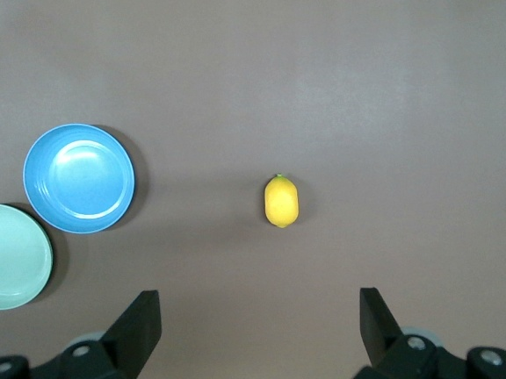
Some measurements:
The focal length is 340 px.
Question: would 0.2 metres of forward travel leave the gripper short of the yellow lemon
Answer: Yes.

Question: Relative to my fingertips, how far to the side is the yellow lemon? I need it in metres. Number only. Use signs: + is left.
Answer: -0.013

